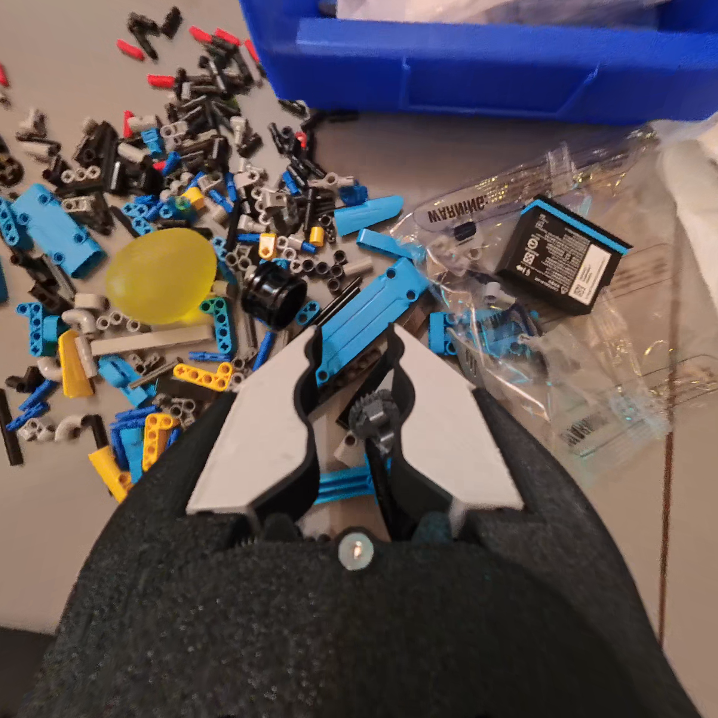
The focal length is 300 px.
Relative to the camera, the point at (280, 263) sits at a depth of 166 mm.
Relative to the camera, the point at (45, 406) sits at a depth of 175 mm.
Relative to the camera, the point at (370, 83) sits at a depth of 139 mm.
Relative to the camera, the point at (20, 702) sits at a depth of 153 mm.
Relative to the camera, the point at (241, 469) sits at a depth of 70 mm.
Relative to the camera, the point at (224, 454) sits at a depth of 73 mm.
